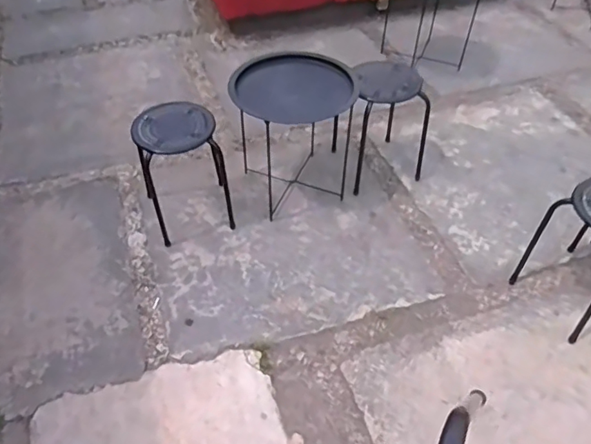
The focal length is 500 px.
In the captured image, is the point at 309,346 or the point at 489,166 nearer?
the point at 309,346

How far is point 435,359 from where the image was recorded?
1619 millimetres

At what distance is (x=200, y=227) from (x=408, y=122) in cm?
108.6

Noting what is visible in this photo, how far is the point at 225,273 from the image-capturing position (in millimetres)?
1849

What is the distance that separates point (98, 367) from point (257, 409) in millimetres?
533

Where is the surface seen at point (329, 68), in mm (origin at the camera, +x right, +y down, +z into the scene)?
(117, -528, 1738)

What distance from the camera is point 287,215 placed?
205.0 centimetres

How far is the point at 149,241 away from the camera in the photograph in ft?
6.373

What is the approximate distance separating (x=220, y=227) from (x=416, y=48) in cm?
153.4

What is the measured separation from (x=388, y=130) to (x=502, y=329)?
3.356 ft

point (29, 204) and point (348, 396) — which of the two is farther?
point (29, 204)

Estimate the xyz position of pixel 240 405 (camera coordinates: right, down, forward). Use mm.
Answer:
(-166, 553, 1513)

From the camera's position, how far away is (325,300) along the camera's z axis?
1.757 metres

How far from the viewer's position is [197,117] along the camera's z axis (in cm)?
175.0

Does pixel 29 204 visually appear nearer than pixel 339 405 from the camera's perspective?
No

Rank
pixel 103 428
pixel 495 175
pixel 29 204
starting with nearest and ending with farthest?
1. pixel 103 428
2. pixel 29 204
3. pixel 495 175

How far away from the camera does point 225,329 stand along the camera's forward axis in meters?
1.705

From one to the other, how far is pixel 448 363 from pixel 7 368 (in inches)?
55.39

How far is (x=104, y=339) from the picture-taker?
65.41 inches

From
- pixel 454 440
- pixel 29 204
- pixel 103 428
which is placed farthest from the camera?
pixel 29 204

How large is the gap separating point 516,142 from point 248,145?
122.7 centimetres

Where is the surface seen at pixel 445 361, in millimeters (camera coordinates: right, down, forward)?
(475, 444, 1615)

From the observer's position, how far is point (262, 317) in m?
1.725
